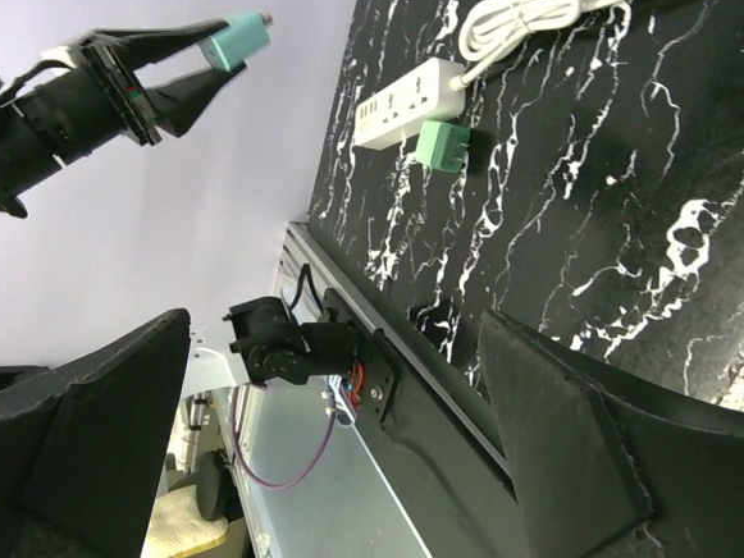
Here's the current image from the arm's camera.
To get the white power strip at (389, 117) sliding away from the plug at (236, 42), which side of it do I hit, right or left, camera view? Answer: left
To stack the plug on top of the white power strip, which way across the picture must the plug be moved, left or right? Answer: right
